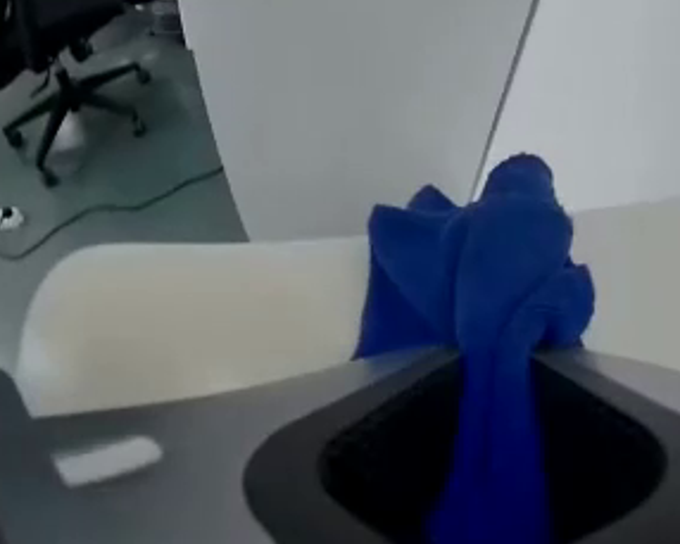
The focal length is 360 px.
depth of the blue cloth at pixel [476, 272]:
11.0 centimeters.
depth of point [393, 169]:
79.9 centimeters.
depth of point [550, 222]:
10.6 centimeters.
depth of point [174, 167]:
125.8 centimeters.
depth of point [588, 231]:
15.3 centimeters.
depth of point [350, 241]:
16.2 centimeters.
